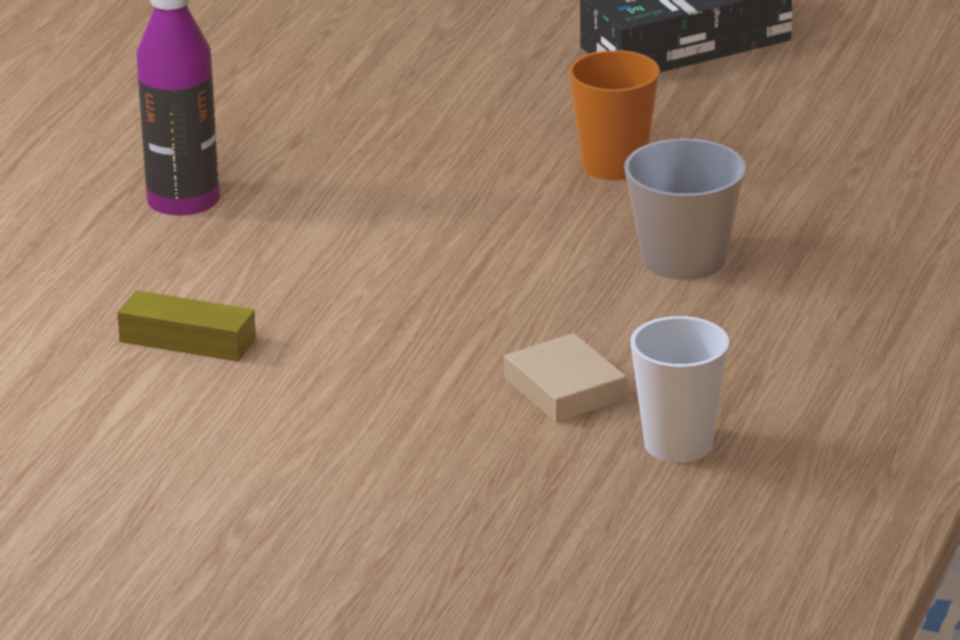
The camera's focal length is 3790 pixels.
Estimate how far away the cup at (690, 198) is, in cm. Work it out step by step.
True span ≈ 11.0 cm
Opposite edges: (679, 139), (705, 276)
Apparent span = √((705 - 679)² + (276 - 139)²) = 139 px
Depth = focal length · true span / apparent span = 3790 · 11.0 / 139 = 299.9 cm
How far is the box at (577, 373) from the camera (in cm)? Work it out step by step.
True span ≈ 6.8 cm
Opposite edges: (520, 391), (610, 363)
Apparent span = √((610 - 520)² + (391 - 363)²) = 94 px
Depth = focal length · true span / apparent span = 3790 · 6.8 / 94 = 274.2 cm
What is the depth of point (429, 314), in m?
2.84
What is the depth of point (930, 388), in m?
2.73
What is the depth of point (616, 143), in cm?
299.3
